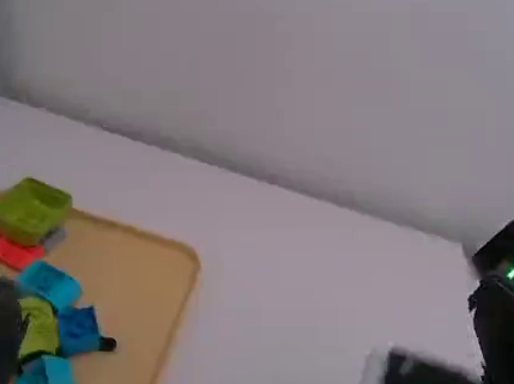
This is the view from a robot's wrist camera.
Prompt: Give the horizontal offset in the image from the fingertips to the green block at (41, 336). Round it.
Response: left by 18 centimetres

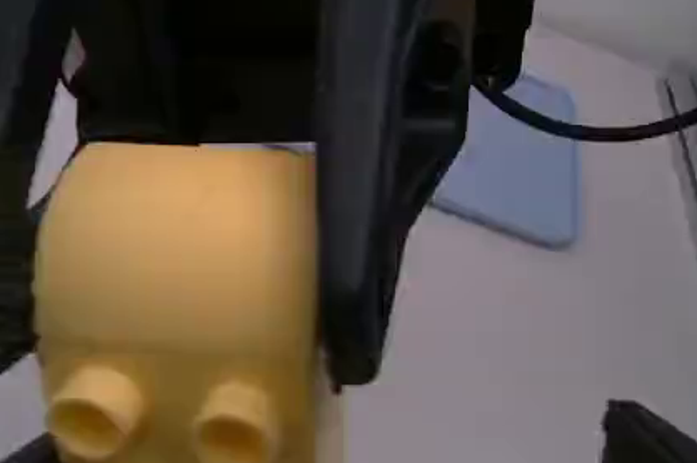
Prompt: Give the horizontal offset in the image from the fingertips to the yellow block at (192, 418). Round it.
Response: left by 2 centimetres

